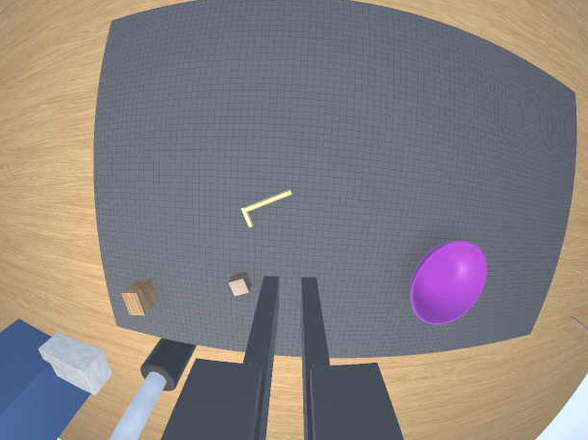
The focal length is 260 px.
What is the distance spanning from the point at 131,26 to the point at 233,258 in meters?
0.452

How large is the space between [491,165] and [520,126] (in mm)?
115

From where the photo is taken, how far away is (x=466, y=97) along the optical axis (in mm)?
329

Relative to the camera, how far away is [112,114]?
13.53 inches

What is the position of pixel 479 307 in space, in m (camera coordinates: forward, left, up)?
(0.414, -0.371, -0.173)

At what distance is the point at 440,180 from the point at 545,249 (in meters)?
0.351

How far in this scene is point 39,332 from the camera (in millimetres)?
1324

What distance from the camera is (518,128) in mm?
334

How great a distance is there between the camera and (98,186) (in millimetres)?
372

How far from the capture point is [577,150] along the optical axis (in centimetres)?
95.6

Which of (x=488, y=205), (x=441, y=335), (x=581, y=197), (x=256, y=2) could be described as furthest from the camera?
(x=581, y=197)

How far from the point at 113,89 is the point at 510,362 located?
8.499ft

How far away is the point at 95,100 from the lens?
3.183 feet

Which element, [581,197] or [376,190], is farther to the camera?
[581,197]

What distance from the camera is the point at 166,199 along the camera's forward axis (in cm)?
37.6

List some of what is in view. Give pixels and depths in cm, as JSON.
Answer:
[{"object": "hex key", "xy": [263, 203], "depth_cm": 36.8}, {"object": "bowl", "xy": [448, 281], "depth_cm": 39.6}, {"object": "block", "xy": [240, 283], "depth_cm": 37.7}]

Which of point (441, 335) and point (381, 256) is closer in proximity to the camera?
point (381, 256)

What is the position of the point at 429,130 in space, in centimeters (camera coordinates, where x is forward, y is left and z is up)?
(34.5, -20.6, 13.7)
